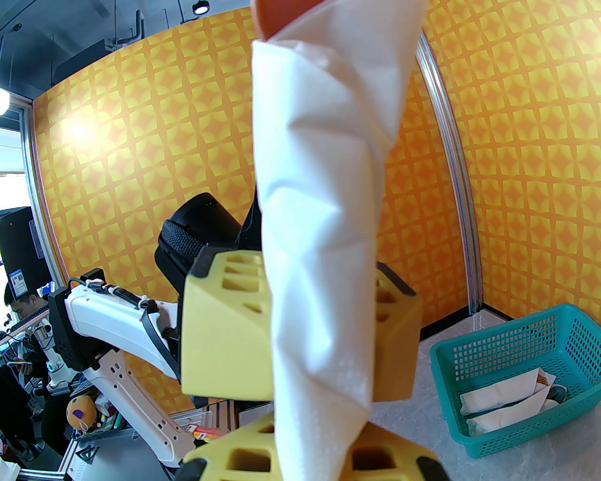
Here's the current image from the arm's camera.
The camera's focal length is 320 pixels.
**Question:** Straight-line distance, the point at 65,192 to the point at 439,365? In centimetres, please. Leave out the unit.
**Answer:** 86.5

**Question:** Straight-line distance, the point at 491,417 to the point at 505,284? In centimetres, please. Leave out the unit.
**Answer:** 41.0

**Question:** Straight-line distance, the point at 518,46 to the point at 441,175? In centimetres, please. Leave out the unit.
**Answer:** 41.2

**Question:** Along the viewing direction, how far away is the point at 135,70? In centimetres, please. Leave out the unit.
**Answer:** 52.9

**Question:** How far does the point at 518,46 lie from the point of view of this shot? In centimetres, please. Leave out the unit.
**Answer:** 38.2

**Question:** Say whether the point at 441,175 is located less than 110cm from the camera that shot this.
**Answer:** yes

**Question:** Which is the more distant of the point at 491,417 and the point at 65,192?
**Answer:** point at 65,192

